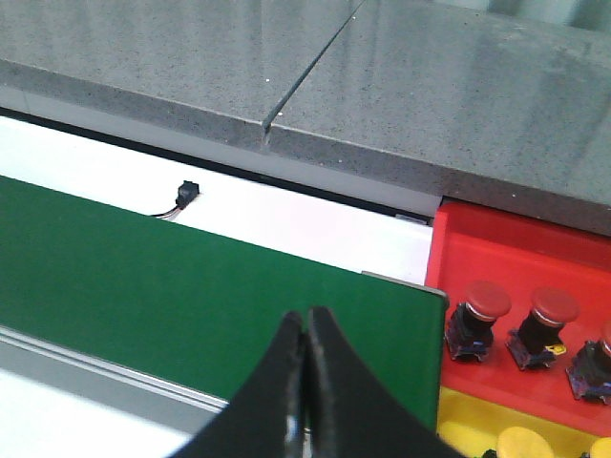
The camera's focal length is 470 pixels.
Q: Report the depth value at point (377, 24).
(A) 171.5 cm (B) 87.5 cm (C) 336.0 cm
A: (B) 87.5 cm
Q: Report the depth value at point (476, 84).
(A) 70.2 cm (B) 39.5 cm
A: (A) 70.2 cm
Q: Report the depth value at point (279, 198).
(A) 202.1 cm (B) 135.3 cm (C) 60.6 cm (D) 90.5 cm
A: (C) 60.6 cm
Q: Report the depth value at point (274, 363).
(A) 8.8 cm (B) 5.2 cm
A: (A) 8.8 cm
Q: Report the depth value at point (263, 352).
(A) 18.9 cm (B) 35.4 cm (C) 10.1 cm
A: (B) 35.4 cm
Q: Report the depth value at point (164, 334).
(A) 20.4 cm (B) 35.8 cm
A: (B) 35.8 cm
